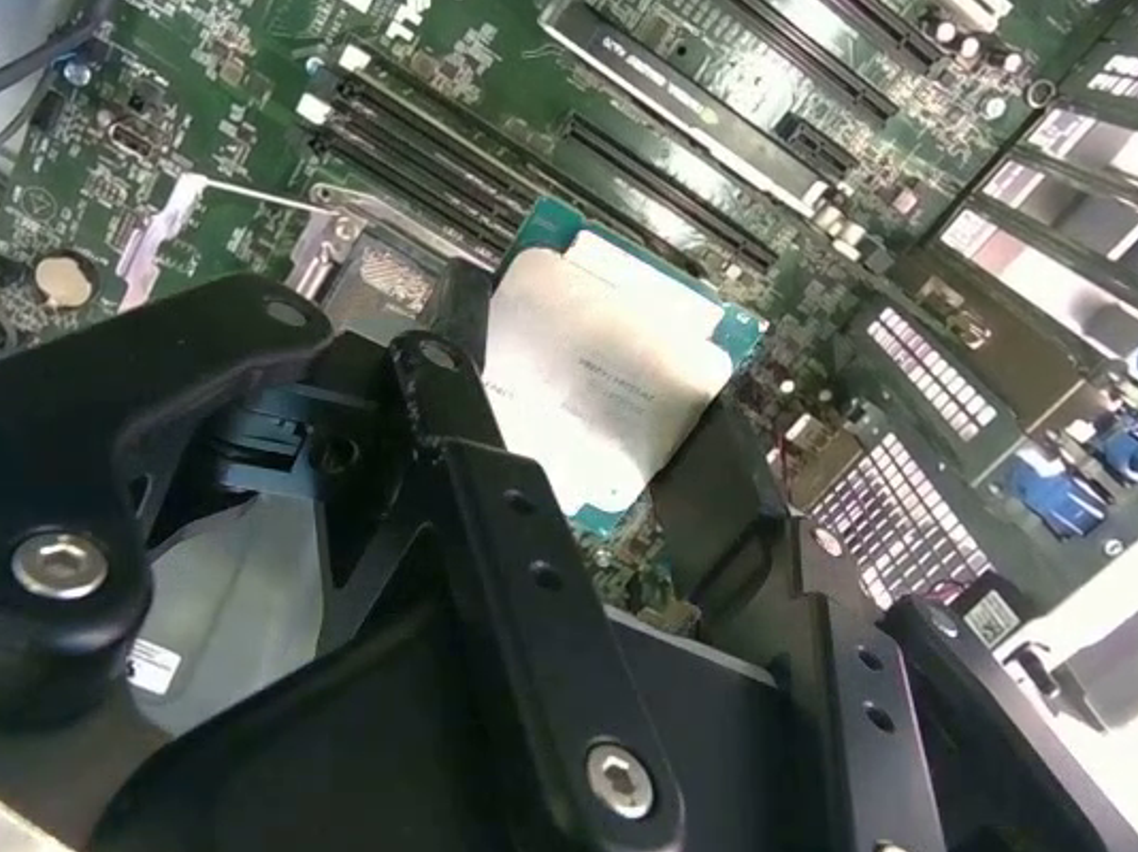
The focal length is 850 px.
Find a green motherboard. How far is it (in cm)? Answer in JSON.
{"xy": [295, 56], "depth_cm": 27.8}
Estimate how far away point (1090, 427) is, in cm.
21.7
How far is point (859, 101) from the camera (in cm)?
27.7
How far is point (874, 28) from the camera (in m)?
0.267
